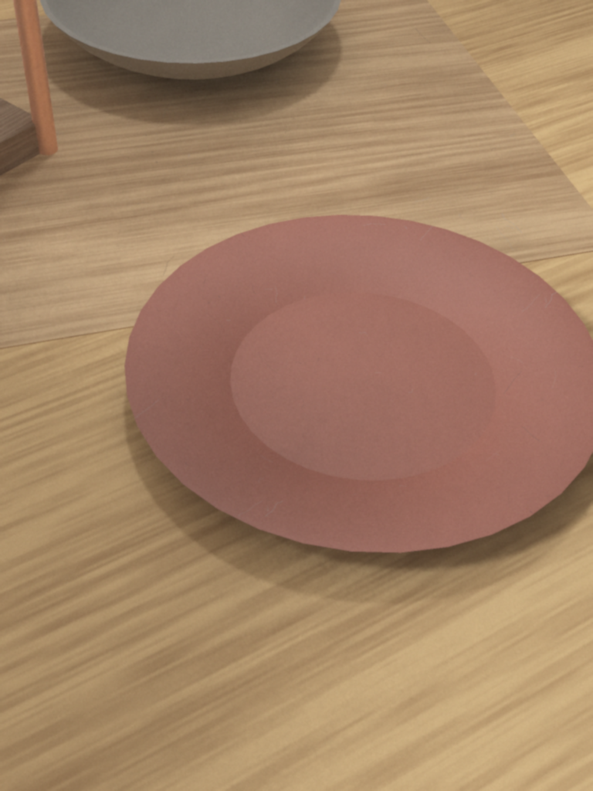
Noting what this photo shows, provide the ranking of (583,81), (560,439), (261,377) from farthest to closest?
1. (583,81)
2. (261,377)
3. (560,439)

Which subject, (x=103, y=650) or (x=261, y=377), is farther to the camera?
(x=261, y=377)

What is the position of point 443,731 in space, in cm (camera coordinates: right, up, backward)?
(4.3, -9.7, -31.6)

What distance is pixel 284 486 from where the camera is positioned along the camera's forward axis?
364 millimetres

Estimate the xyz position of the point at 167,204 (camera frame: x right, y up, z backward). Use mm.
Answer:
(-58, 86, -490)

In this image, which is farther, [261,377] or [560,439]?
[261,377]

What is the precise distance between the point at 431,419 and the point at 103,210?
18.5 centimetres

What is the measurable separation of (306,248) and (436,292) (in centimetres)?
5.7

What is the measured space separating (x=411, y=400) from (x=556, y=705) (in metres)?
0.125

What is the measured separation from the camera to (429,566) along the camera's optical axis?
0.356 m

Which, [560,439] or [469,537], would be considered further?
[560,439]

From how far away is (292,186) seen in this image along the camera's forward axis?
502 millimetres

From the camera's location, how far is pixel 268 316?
1.420 feet

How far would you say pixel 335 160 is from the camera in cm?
51.9

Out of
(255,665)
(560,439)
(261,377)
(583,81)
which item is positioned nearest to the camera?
(255,665)

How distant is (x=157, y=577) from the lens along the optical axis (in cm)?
35.0

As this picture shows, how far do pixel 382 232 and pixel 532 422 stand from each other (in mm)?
115

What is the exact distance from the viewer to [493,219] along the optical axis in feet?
1.606

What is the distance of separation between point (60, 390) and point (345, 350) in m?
0.109

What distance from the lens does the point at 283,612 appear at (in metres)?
0.342

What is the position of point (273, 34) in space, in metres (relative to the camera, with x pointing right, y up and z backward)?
(-0.012, 0.197, -0.594)

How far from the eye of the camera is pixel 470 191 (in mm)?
504

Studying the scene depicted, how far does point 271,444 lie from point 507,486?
8.3 cm
